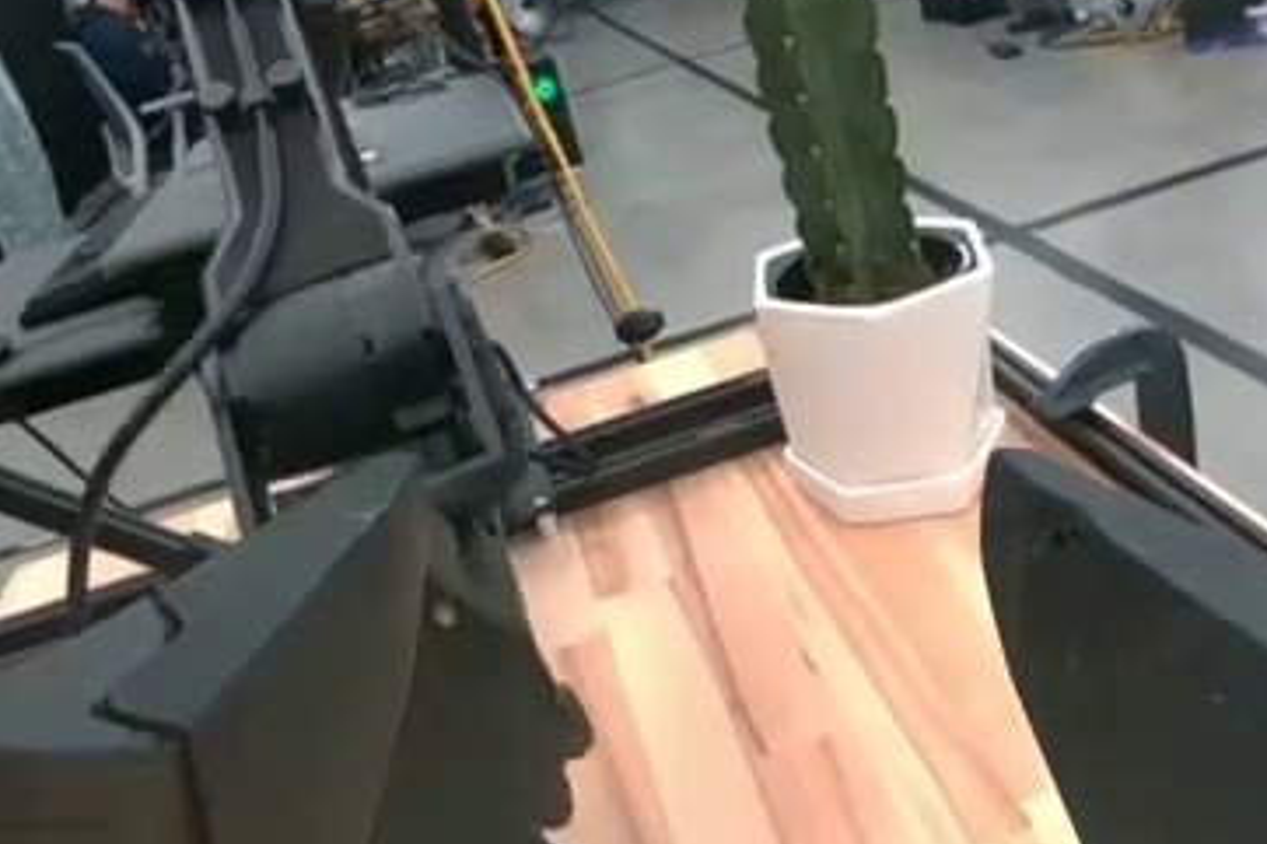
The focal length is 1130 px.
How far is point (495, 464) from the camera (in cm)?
31.9
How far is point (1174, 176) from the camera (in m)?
3.145
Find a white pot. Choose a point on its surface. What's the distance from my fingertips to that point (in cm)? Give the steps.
Where the fingertips would meet: pixel (712, 497), depth ≈ 10.9 cm
White pot: pixel (880, 369), depth ≈ 60.3 cm
Ahead = object depth - fingertip depth = 60.3 - 10.9 = 49.4 cm
Right of the fingertips ≈ 13.7 cm
Down from the fingertips ≈ 1.6 cm
Straight-line distance = √(ahead² + right² + down²) = √(49.4² + 13.7² + 1.6²) = 51.3 cm
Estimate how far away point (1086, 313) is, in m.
2.589
